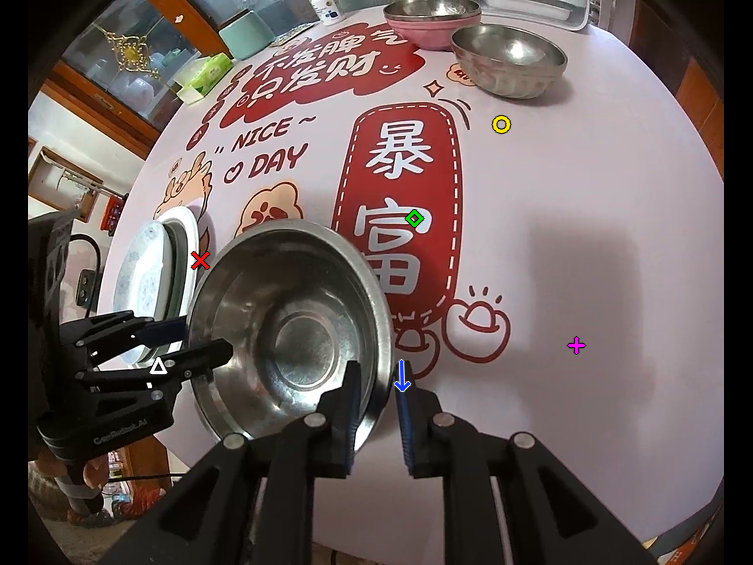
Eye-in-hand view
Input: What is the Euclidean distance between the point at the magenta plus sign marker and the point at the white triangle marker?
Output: ~25.1 cm
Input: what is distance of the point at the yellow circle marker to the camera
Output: I'd say 17.5 cm.
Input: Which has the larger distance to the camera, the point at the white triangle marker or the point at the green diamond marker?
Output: The point at the green diamond marker, by depth.
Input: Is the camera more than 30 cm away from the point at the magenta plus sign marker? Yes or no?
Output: no
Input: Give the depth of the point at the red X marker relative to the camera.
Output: Roughly 23.5 cm.
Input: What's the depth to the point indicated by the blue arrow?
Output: 9.8 cm from the camera.
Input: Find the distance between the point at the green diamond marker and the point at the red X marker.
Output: Just about 22.1 cm.
